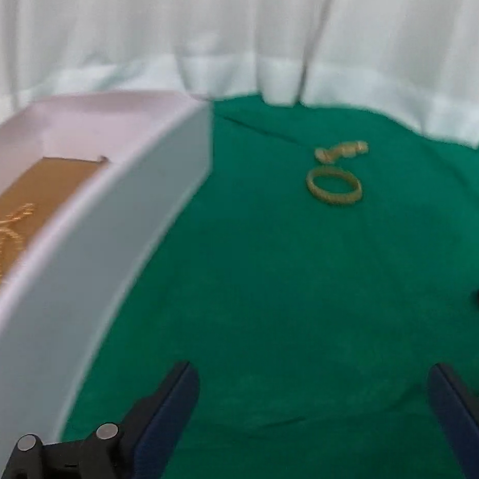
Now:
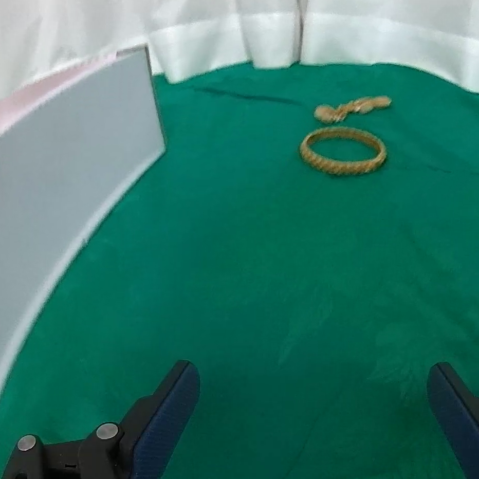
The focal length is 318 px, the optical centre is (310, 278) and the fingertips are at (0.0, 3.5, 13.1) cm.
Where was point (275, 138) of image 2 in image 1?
[287, 171]
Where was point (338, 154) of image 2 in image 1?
[330, 188]
